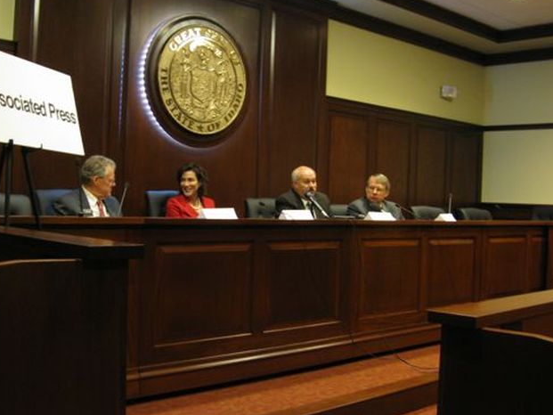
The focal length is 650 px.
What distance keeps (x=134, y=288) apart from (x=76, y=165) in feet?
6.69

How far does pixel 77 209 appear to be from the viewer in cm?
361

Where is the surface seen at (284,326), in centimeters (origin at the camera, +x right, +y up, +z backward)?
(4, -64, -352)

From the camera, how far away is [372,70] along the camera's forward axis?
7.12 metres

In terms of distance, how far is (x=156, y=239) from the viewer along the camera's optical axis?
3.04m

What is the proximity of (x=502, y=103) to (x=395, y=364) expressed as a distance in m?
5.75

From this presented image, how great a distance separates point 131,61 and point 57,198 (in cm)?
142

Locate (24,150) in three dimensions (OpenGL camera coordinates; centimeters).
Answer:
(-78, 17, -202)

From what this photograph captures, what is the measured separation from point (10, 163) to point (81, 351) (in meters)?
0.84

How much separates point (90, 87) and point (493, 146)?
5774 mm

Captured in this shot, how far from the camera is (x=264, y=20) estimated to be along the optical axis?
19.4ft

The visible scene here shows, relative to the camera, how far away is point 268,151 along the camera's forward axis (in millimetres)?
6003

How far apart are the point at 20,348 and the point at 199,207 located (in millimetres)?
3441

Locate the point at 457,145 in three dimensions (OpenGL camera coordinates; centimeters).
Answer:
(234, 80, -836)

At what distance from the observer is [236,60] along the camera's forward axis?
18.7ft

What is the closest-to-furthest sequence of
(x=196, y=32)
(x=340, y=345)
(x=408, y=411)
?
(x=408, y=411) < (x=340, y=345) < (x=196, y=32)

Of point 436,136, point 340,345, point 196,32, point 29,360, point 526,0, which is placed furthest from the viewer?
point 436,136

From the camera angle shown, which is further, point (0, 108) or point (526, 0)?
point (526, 0)

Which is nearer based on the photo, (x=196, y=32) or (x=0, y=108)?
(x=0, y=108)

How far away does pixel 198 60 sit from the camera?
17.8 ft

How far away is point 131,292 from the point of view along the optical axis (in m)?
2.92

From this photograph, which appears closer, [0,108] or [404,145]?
[0,108]

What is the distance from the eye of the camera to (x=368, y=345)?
394cm
